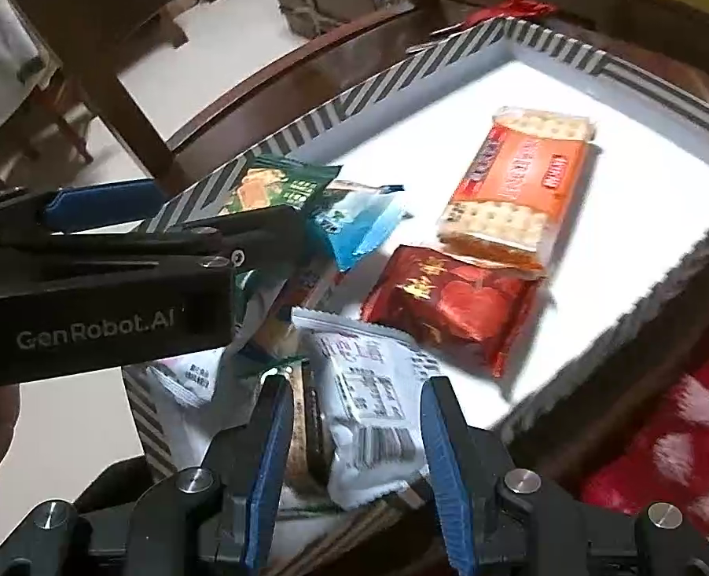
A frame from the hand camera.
From the camera's viewpoint, is the surface at 383,111 closer in than the surface at 334,382?
no
What's the camera's distance to the surface at 438,85 in centimeters? A rough figure will do.
32 cm
Depth comparison between the surface at 696,343 and the surface at 9,89: which is farther?
the surface at 9,89
Guess how far the surface at 200,418 is from the lens. Use centimeters. A rough figure will do.
23 cm
Find the depth of the surface at 74,64. Use centimeters. A rough figure will do.
31 cm
how far the surface at 74,64 from the surface at 438,85
Use centimeters. A rough figure will do.
28 cm
How distant is the surface at 334,382 from the surface at 200,418 in centimeters? A rough figure will do.
10 cm
